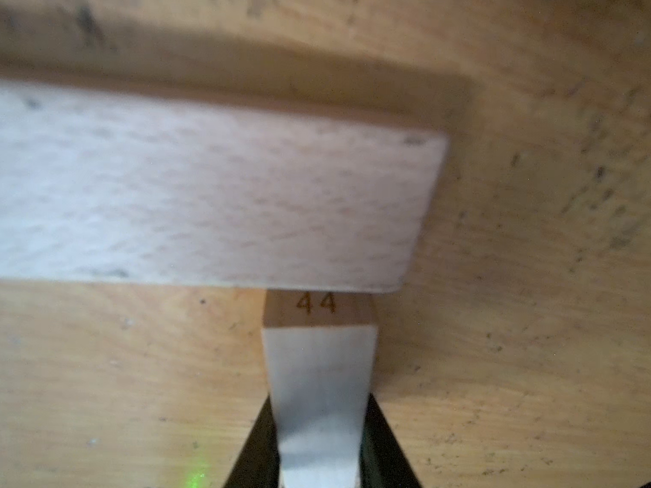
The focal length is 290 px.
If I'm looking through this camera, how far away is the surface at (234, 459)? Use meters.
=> ~0.108 m
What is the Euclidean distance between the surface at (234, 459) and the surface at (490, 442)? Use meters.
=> ~0.106 m
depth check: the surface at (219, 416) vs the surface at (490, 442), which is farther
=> The surface at (490, 442)
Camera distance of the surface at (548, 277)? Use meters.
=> ~0.079 m
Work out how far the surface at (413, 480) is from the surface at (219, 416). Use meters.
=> ~0.063 m
